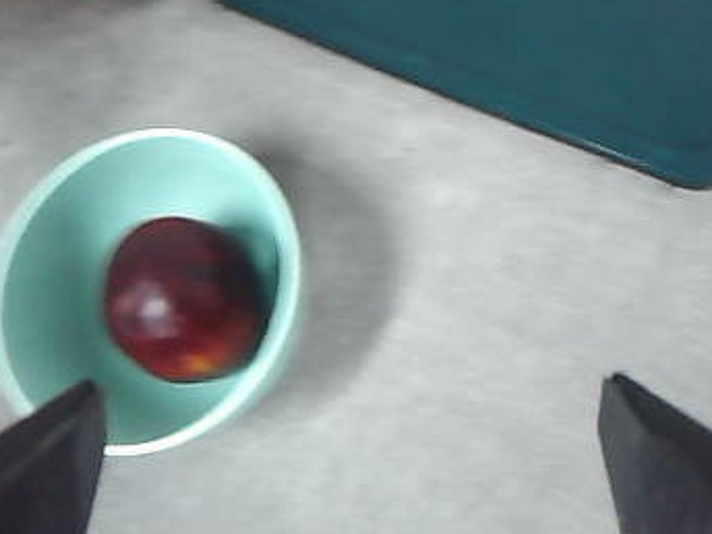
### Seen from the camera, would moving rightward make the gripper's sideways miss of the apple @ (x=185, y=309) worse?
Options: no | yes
yes

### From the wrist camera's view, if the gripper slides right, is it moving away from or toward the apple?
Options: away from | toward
away from

